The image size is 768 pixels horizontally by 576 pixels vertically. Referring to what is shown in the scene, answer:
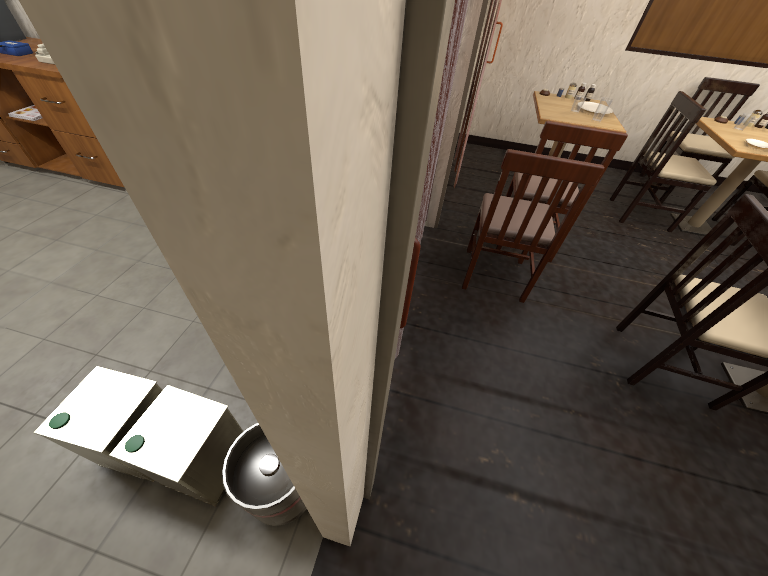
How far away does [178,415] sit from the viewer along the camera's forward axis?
1.048 metres

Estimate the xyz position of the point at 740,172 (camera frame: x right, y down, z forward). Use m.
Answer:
(2.540, -0.823, 2.311)

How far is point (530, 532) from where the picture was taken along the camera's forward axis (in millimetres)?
1181

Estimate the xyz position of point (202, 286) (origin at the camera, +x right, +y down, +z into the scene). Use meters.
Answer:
(-0.113, -0.001, 0.202)

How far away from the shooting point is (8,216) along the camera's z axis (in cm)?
220.1

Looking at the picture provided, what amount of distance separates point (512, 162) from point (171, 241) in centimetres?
150.0

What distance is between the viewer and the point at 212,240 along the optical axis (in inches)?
6.64

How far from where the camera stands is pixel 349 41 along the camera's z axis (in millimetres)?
131

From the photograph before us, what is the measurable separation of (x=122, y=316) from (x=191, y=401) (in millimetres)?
991

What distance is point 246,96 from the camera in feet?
0.364

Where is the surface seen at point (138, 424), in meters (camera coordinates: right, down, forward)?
(-0.773, 0.430, 1.021)

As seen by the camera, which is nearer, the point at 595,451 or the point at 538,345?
the point at 595,451

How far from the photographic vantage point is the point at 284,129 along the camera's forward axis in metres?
0.116

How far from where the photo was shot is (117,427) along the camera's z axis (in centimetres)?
101.1

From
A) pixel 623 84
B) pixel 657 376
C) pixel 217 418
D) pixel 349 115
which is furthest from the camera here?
pixel 623 84

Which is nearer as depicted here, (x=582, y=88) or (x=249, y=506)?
(x=249, y=506)

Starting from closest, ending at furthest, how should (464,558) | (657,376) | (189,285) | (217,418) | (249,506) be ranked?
(189,285) → (249,506) → (217,418) → (464,558) → (657,376)

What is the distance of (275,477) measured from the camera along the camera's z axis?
101.2 centimetres

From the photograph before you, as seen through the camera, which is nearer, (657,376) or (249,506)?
(249,506)

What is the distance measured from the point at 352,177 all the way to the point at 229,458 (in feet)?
3.602

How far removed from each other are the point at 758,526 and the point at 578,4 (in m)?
3.468

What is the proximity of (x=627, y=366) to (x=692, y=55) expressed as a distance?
278.2 centimetres

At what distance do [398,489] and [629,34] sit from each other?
372.1 cm
